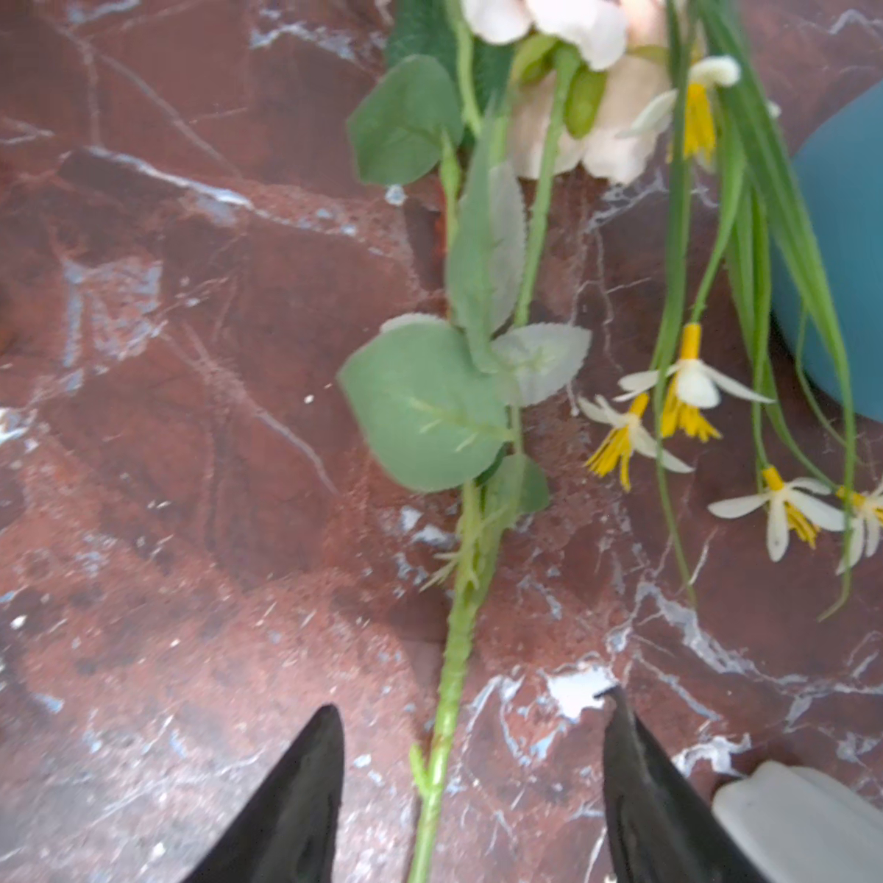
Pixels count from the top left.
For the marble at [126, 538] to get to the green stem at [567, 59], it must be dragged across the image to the right.
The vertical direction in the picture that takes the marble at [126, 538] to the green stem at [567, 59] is up.
